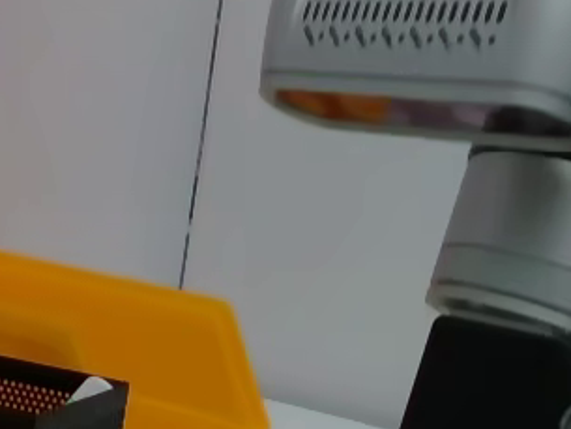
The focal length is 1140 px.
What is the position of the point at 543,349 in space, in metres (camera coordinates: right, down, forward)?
(0.064, 0.033, 0.279)

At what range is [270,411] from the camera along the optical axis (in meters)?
0.883

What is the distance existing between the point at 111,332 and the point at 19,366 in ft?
0.566

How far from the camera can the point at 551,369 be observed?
27.8 centimetres

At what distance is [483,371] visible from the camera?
0.928 feet

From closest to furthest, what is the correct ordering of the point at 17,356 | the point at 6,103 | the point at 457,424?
the point at 457,424
the point at 17,356
the point at 6,103

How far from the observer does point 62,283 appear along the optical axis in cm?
63.7

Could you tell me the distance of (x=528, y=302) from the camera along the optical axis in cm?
27.7

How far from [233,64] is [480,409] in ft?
2.309

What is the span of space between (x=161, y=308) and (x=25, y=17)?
23.9cm

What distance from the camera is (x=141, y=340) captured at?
2.008 ft

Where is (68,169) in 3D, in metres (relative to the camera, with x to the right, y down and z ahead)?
(-0.150, -0.030, 0.808)

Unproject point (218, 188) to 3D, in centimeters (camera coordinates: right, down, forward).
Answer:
(-5.6, -2.2, 96.5)

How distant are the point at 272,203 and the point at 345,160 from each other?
2.84 inches

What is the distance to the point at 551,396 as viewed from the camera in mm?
277

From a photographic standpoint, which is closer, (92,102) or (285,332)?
(92,102)

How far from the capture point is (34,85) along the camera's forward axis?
76.1 cm

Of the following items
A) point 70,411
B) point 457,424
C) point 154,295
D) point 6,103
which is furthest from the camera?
point 6,103

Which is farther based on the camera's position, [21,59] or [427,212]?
[427,212]

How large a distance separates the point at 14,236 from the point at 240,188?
24.2 centimetres

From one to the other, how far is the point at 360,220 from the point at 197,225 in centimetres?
14.4

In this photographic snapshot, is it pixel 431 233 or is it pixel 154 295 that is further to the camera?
pixel 431 233

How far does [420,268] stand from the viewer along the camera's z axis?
0.905 m
